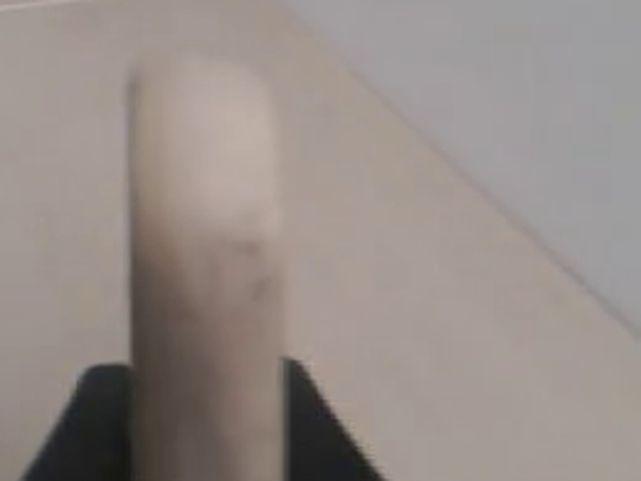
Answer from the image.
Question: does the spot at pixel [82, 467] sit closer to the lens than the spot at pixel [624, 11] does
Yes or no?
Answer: yes

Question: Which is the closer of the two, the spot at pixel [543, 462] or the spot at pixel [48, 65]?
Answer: the spot at pixel [543, 462]

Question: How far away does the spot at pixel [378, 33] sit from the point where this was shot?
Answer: 68.9cm

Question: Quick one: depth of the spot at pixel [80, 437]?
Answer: 10.4cm

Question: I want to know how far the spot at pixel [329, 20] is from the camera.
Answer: 75.3cm

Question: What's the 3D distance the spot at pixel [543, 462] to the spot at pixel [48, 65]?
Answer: 41.5cm

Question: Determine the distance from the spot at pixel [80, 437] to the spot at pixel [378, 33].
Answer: 60.3cm

